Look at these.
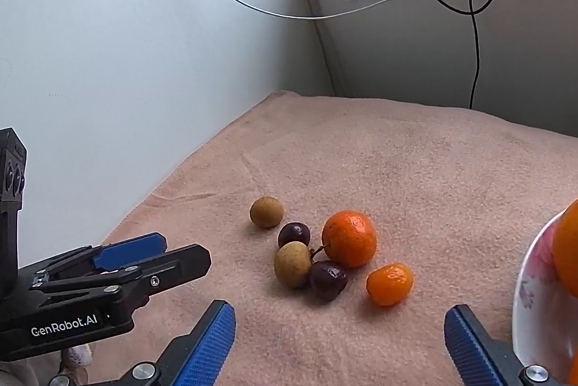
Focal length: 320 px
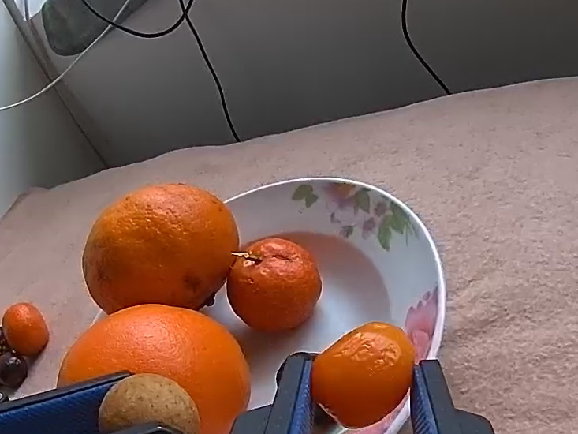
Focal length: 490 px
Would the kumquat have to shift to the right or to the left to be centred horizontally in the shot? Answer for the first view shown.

left

